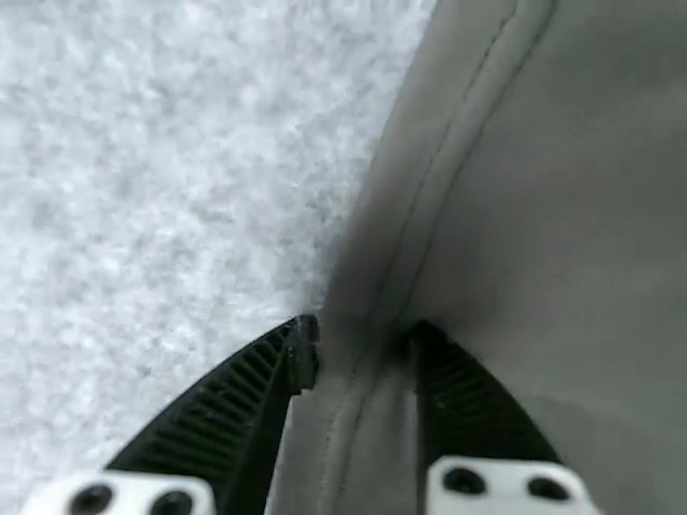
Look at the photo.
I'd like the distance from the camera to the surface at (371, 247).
12.3 cm.
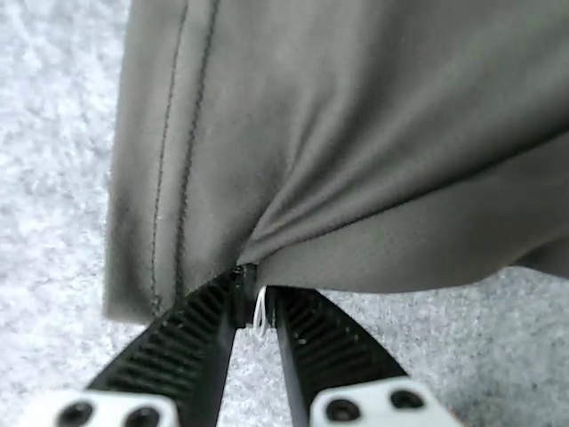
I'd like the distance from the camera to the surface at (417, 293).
12.0 cm.
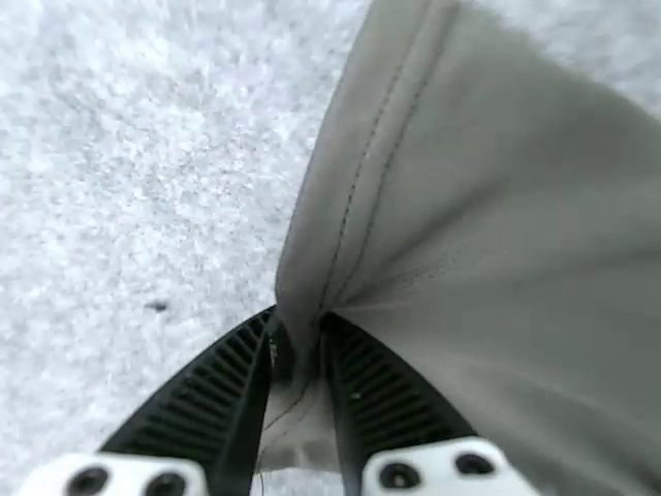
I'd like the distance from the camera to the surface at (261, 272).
14.9 cm.
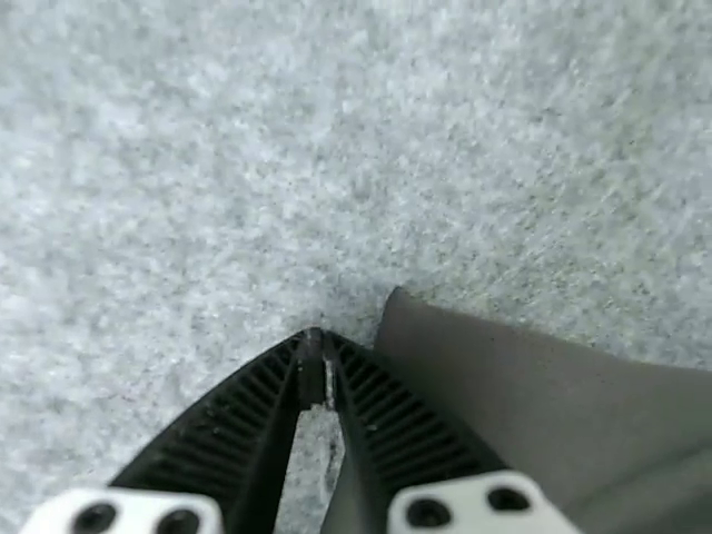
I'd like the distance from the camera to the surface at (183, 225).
10.5 cm.
